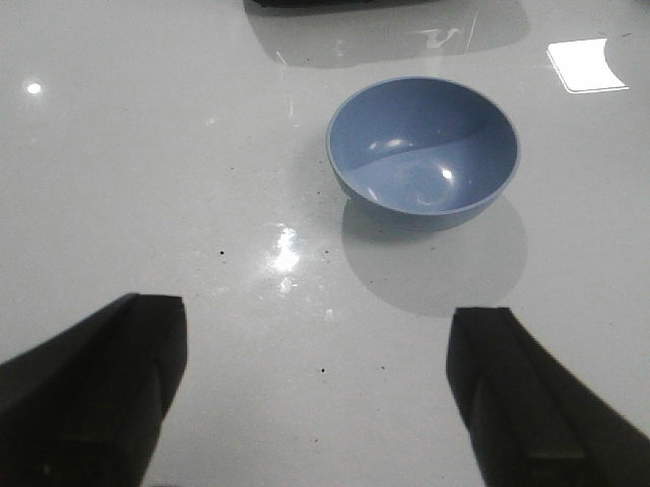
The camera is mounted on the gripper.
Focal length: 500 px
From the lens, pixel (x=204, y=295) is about 35 centimeters away.
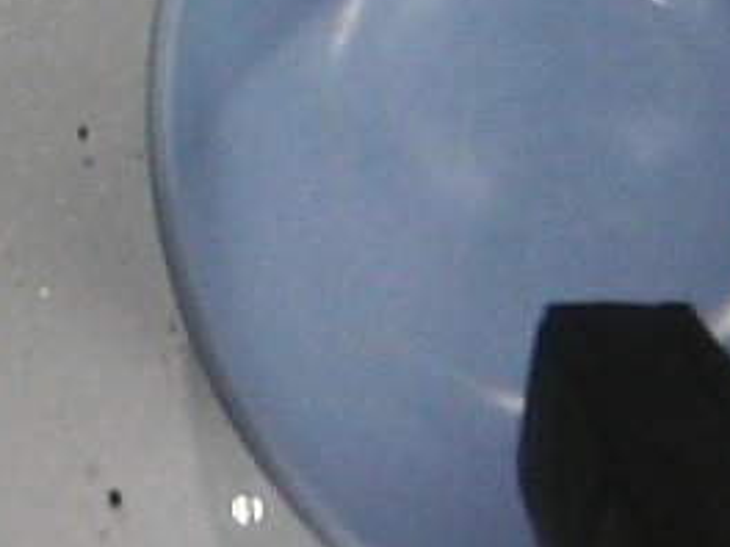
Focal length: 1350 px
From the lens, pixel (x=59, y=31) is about 21 centimeters away.
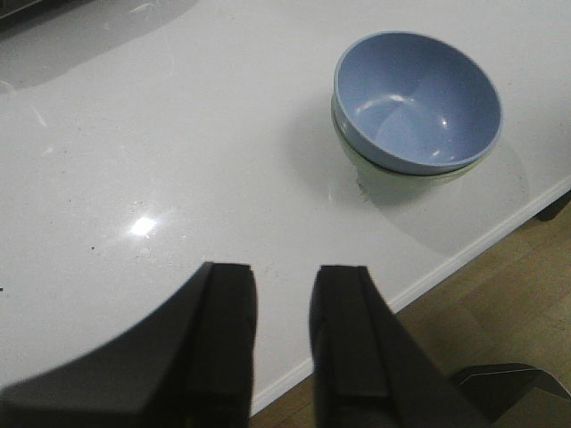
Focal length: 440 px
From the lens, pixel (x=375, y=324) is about 9 centimeters away.
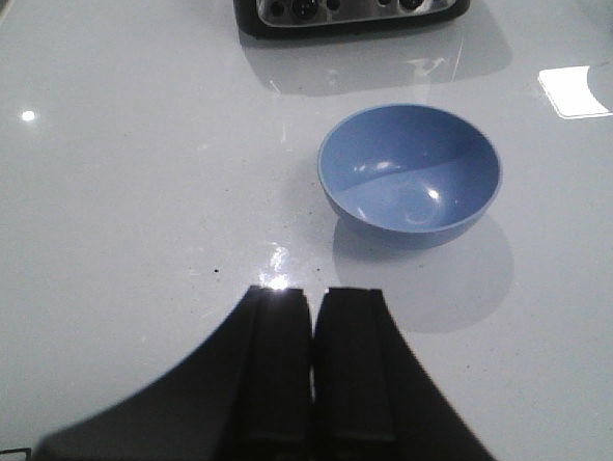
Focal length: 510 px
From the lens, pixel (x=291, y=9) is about 53 centimeters away.
